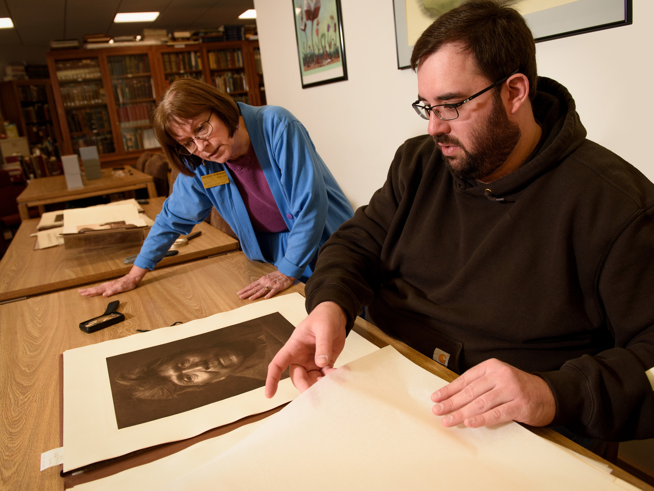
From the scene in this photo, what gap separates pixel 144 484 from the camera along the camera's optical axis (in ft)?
2.00

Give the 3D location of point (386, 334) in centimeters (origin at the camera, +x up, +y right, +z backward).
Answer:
(-19, 12, -95)

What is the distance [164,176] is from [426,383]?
3693mm

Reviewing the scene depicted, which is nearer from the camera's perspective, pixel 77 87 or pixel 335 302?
pixel 335 302

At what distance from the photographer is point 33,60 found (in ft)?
25.6

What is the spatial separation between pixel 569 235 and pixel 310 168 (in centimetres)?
93

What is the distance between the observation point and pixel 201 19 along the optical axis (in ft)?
23.3

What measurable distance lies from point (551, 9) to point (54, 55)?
6616 mm

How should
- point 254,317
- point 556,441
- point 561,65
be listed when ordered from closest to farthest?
point 556,441
point 254,317
point 561,65

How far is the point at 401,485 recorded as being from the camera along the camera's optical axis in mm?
524

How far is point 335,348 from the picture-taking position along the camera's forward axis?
0.82 meters

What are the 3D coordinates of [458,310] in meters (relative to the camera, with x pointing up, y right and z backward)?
(-0.13, 0.26, -0.91)

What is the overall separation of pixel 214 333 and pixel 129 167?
4.43 metres

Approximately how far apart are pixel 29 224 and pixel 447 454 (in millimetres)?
2633

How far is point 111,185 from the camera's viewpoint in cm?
348

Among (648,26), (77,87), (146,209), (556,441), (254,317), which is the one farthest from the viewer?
(77,87)

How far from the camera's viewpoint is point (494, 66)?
85cm

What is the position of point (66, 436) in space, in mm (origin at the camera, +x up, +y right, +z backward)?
(-300, -409, -714)

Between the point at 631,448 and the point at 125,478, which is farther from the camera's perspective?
the point at 631,448

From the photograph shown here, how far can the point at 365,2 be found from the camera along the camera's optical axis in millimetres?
2349

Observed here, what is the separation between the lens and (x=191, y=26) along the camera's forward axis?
7497 millimetres

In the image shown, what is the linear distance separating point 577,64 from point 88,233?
182 cm
